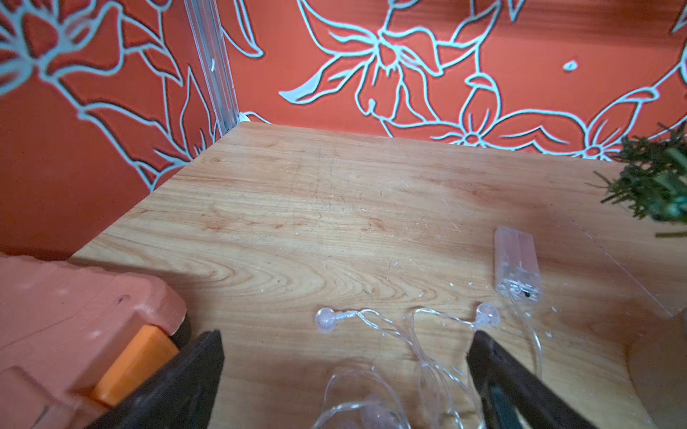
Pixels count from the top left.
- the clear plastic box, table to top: 1.7 centimeters
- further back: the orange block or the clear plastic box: the clear plastic box
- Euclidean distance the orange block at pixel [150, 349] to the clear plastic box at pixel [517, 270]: 28.1 centimeters
